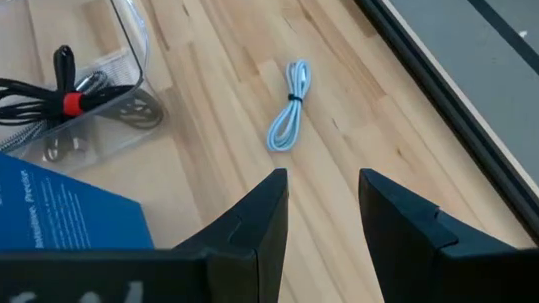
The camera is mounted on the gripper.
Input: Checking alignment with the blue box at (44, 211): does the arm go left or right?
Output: For the blue box at (44, 211), it's left.
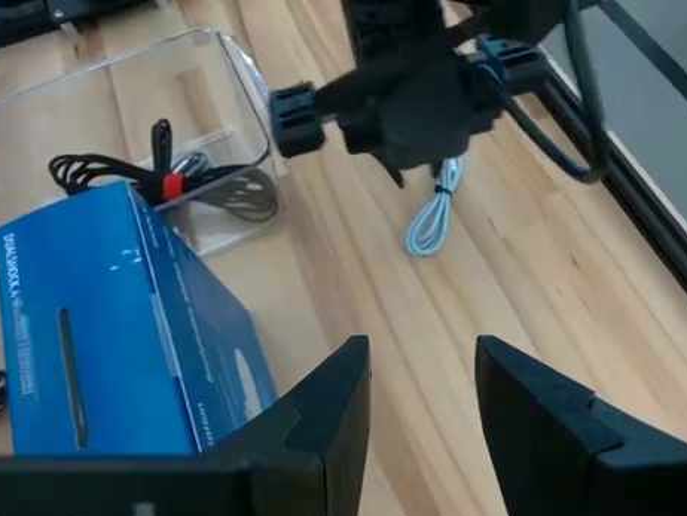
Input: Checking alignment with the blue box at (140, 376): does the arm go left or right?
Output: For the blue box at (140, 376), it's left.
